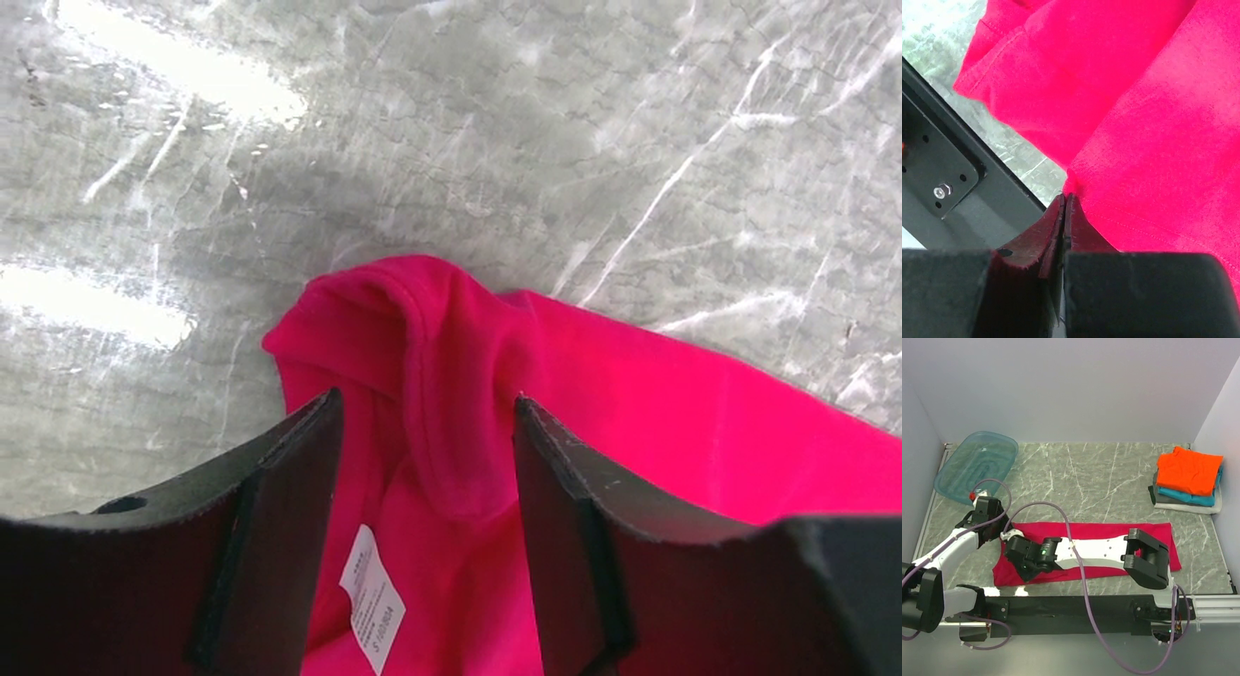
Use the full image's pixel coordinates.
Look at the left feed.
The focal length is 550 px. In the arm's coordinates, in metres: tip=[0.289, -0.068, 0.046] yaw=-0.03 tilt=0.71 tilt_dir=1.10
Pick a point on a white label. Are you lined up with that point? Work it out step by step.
White label: at (369, 599)
Spot straight below the gripper: (409, 388)
Gap right in the picture ~ -0.015 m
Gap up in the picture ~ -0.067 m
Picture right, in the arm's axes = (cos(yaw), sin(yaw)) = (cos(-0.03), sin(-0.03)) = (1.000, -0.030)
Picture up, in the arm's axes = (-sin(yaw), cos(yaw)) = (0.030, 1.000)
Move = gap right * picture right + gap up * picture up = -0.015 * (1.000, -0.030) + (-0.067) * (0.030, 1.000) = (-0.017, -0.067) m
New position = tip + move = (0.289, -0.068) + (-0.017, -0.067) = (0.272, -0.135) m
Length of the move = sqrt((-0.017)**2 + (-0.067)**2) = 0.069 m
Lined up (within 0.02 m)? 0.069 >= 0.02, so no
